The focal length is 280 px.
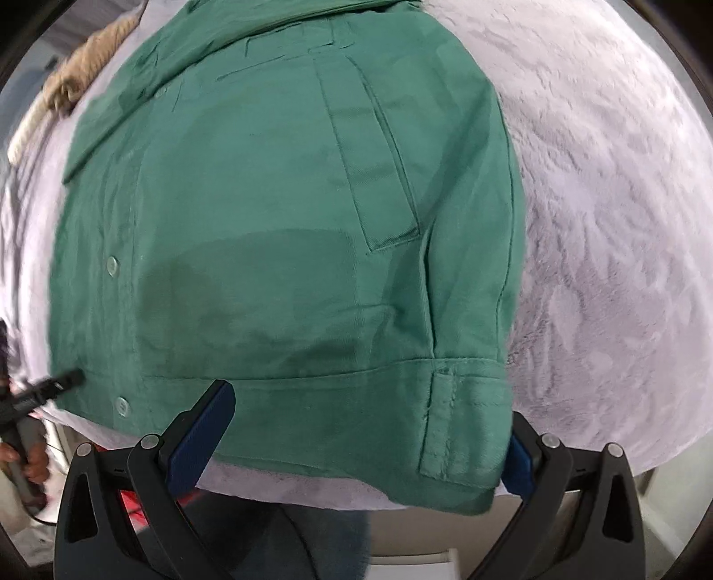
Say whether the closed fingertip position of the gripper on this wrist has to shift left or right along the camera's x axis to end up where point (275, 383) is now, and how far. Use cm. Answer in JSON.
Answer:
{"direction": "left", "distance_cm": 3.7}

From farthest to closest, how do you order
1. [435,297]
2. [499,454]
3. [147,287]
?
1. [147,287]
2. [435,297]
3. [499,454]

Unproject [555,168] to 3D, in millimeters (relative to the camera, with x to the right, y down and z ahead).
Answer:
(118, -78, 110)

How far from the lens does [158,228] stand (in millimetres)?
137

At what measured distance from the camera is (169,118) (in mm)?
140

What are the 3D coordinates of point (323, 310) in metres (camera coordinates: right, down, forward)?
(-0.011, 0.002, 0.119)

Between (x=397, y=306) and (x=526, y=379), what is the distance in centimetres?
7.9

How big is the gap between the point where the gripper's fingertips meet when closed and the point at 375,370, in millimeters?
20

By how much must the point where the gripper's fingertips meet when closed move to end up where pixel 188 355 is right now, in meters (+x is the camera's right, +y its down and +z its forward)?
(-0.092, -0.008, 0.005)

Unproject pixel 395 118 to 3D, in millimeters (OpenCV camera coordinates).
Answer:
(23, -93, 113)

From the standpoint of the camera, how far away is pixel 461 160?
0.104 m

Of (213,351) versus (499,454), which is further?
(213,351)

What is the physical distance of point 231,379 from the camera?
13.0cm

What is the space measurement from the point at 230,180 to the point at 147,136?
4.58 inches

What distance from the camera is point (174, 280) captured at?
13.5 centimetres

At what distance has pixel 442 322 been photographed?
9.6 centimetres

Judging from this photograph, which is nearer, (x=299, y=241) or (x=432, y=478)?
(x=432, y=478)

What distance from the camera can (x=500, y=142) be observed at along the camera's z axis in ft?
0.315

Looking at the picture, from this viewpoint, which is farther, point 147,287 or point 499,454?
point 147,287

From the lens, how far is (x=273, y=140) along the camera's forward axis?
0.125 metres

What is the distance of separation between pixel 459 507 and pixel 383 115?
172 mm

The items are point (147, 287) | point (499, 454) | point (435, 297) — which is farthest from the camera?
point (147, 287)

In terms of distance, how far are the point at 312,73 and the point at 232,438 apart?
0.223 m

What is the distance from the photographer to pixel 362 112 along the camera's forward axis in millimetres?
118

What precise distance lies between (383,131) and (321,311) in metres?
0.092

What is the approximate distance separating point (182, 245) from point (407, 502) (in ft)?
0.552

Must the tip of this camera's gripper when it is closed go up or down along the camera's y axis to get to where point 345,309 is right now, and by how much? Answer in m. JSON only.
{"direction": "up", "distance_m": 0.034}
